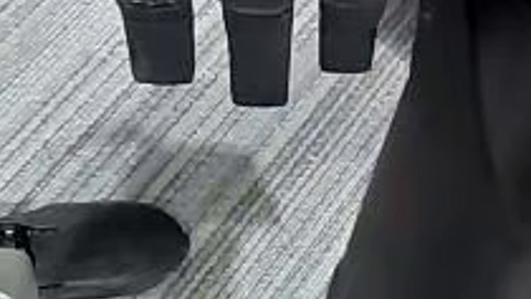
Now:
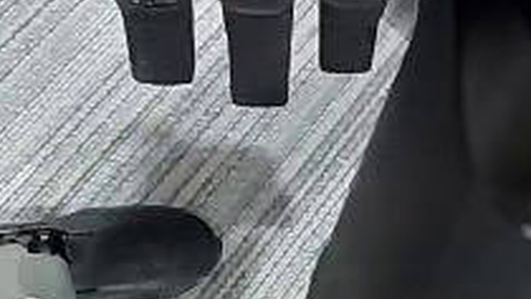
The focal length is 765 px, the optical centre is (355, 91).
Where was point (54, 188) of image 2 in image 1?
[20, 184]
